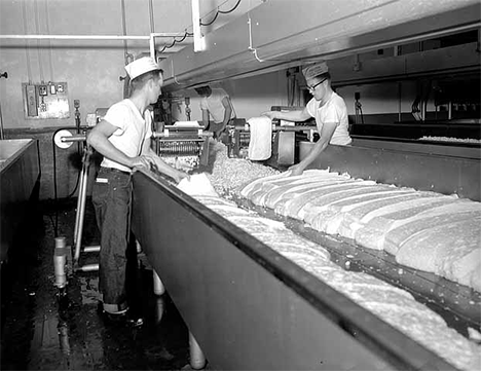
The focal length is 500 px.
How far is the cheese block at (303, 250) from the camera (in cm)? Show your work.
Endpoints: (272, 247), (328, 253)
Physical size: about 19.2 cm
Size in the image = sqrt((328 - 272)^2 + (253 - 247)^2) = 56 px
Depth = focal length * physical size / size in the image = 500 * 19.2 / 56 = 171.4 cm
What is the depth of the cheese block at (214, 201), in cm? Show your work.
Endpoints: (191, 196), (237, 206)
Physical size: about 23.5 cm
Size in the image = sqrt((237 - 191)^2 + (206 - 196)^2) = 47 px
Depth = focal length * physical size / size in the image = 500 * 23.5 / 47 = 250.0 cm
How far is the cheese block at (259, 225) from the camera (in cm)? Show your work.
Endpoints: (226, 217), (286, 229)
Physical size: about 25.2 cm
Size in the image = sqrt((286 - 226)^2 + (229 - 217)^2) = 61 px
Depth = focal length * physical size / size in the image = 500 * 25.2 / 61 = 206.6 cm
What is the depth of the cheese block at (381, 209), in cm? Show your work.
Endpoints: (337, 234), (424, 191)
Physical size: about 40.2 cm
Size in the image = sqrt((424 - 337)^2 + (234 - 191)^2) = 97 px
Depth = focal length * physical size / size in the image = 500 * 40.2 / 97 = 207.2 cm
